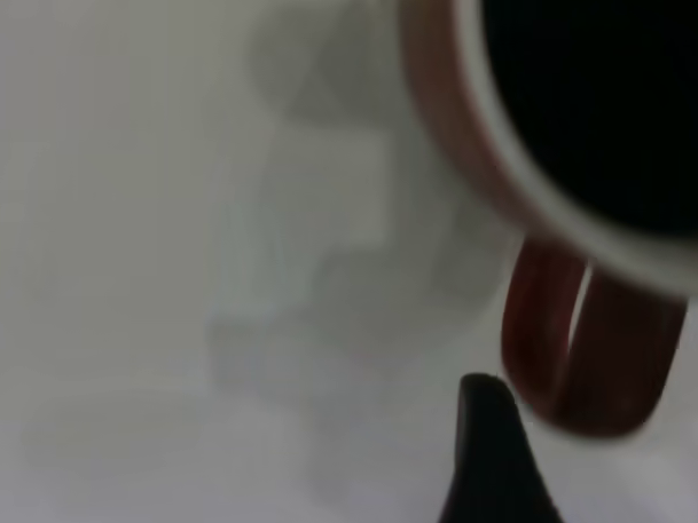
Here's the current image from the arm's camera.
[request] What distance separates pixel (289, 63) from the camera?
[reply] Roughly 19.8 cm from the viewpoint.
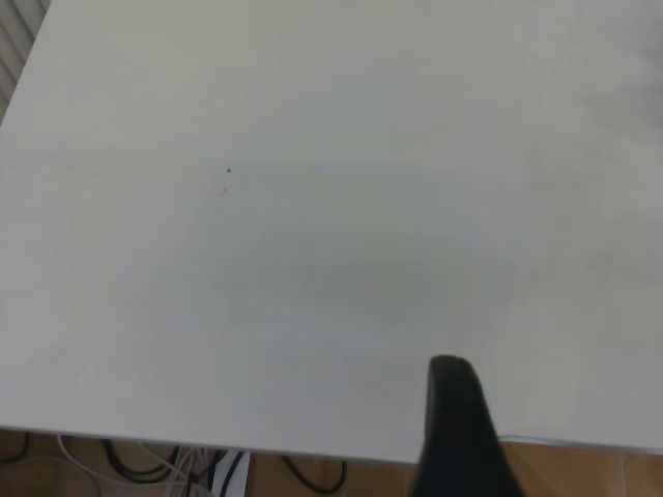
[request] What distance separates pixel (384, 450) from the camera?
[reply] Roughly 46.9 cm from the viewpoint.
